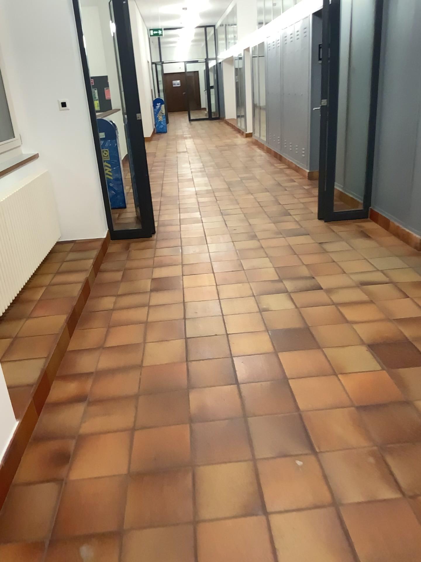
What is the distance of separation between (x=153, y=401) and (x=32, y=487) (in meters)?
0.64

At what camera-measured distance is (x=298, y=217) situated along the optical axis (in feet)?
16.0

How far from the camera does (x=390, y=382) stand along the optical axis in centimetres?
222

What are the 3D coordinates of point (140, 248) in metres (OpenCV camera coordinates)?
(-0.64, -0.25, 4.34)

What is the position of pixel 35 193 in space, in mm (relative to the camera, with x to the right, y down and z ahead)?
(-1313, -614, 3523)

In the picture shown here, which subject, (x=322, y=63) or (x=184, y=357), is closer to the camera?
(x=184, y=357)

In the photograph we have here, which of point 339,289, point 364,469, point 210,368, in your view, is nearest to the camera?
point 364,469

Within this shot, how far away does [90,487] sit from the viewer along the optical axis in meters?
1.76

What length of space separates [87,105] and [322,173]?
2324mm

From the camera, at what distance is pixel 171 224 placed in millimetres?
4961

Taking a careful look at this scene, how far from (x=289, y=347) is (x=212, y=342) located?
1.43 ft

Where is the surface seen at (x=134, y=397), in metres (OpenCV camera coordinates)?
(-0.37, 0.59, 2.27)

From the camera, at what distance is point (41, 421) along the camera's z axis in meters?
2.14

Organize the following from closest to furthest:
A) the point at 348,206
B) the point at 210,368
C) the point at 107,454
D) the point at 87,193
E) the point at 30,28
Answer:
the point at 107,454 < the point at 210,368 < the point at 30,28 < the point at 87,193 < the point at 348,206

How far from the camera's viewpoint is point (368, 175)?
15.3 feet

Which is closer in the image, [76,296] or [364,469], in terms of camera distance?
[364,469]

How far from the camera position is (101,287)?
3.55 metres

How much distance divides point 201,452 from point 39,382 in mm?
883

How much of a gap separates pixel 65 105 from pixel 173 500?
3.38m

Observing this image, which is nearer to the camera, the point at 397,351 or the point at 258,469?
the point at 258,469

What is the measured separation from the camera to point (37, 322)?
285cm

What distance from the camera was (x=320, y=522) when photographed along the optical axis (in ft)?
5.12

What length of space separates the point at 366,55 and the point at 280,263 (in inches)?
86.9
